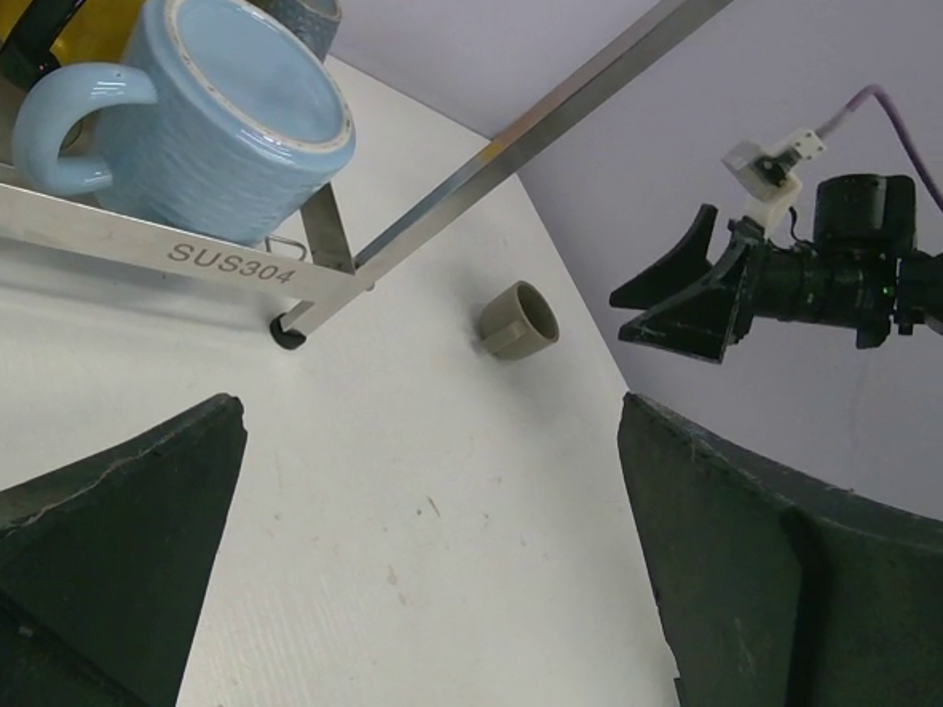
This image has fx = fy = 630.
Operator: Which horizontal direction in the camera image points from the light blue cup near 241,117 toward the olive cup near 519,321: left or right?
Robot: Right
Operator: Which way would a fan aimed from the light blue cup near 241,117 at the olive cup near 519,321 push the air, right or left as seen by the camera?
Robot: Right
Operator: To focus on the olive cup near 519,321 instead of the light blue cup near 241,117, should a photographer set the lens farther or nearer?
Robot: Farther
